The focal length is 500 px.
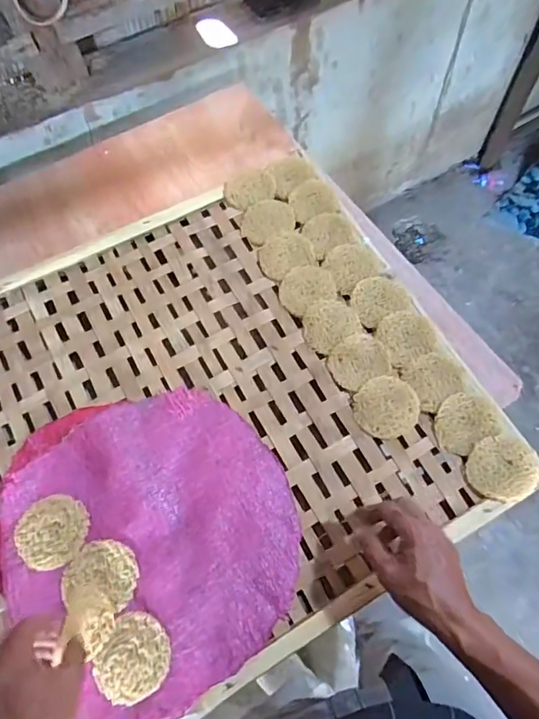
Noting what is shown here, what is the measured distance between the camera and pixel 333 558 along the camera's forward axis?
57.0 centimetres

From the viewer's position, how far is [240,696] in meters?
1.151

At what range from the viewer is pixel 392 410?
63.3 cm

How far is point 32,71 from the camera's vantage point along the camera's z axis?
0.868 metres

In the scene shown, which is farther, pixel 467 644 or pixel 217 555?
pixel 217 555

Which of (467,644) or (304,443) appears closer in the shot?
(467,644)

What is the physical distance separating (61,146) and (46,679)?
2.760ft

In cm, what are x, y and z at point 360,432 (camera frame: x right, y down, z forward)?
(11.6, 9.2, 63.3)

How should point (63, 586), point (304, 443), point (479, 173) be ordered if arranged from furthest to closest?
point (479, 173) > point (304, 443) > point (63, 586)

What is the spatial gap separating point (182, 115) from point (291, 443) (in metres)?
0.632

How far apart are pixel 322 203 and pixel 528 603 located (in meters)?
1.071

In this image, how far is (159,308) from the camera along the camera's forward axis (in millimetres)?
700

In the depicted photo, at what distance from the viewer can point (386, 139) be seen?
1.401 metres

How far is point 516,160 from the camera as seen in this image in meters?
1.688

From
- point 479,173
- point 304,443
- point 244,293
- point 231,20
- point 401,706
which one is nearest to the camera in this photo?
point 401,706

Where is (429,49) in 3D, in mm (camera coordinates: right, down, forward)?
(377, -734, 1183)

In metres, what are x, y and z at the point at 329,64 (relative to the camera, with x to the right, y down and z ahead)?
(0.130, -0.633, 1.072)

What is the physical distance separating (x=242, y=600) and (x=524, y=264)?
1396 millimetres

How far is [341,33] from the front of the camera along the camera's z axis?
1.025 metres

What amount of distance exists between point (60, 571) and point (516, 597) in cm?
110.2

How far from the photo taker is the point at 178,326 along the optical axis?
2.265 ft

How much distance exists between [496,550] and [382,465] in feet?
2.755

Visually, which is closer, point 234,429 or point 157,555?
point 157,555
